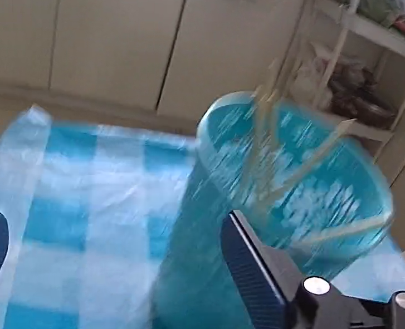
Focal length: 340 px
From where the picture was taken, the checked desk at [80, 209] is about 11.8 inches away.
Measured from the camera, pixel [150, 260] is 11.4 inches away.
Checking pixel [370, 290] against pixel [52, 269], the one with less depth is pixel [52, 269].
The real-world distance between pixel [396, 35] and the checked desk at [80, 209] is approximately 34.4 inches.
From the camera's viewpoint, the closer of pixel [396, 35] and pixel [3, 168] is pixel [3, 168].
